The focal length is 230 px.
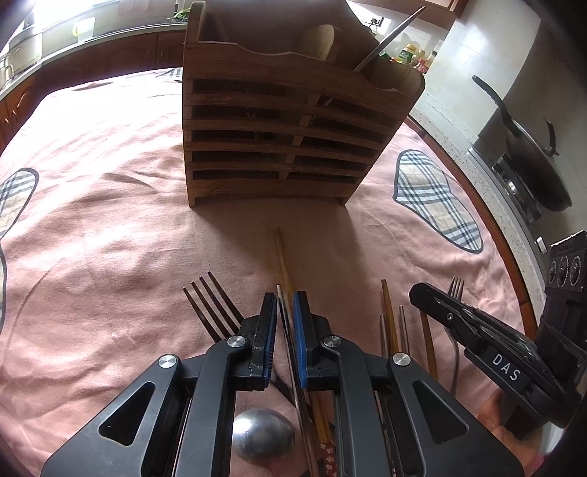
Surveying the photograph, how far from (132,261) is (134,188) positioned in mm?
65

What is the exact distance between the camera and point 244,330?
91 millimetres

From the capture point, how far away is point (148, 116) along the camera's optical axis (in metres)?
0.202

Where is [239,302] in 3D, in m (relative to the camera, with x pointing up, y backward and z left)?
(-0.037, -0.130, 0.026)

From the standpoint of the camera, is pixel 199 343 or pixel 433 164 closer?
pixel 199 343

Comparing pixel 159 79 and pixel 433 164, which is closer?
pixel 159 79

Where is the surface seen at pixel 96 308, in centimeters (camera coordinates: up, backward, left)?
(-4.0, -9.6, 11.1)

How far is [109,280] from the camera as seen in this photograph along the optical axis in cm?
10.8

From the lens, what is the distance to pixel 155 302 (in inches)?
4.48

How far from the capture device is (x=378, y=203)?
0.731 feet

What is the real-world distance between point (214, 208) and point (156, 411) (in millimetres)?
140

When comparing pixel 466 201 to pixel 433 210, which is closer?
pixel 433 210

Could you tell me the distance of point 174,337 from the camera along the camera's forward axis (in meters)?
0.108

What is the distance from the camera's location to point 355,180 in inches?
7.17

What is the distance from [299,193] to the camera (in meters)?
0.182

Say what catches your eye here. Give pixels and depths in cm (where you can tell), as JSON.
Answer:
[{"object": "thin brown wooden chopstick", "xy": [282, 257], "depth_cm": 15.3}, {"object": "small silver fork", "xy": [455, 290], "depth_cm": 17.4}, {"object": "dark four-pronged fork", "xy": [228, 318], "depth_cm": 12.1}, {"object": "round silver metal spoon", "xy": [263, 437]}]

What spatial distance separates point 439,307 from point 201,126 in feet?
0.615

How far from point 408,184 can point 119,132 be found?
36.2cm
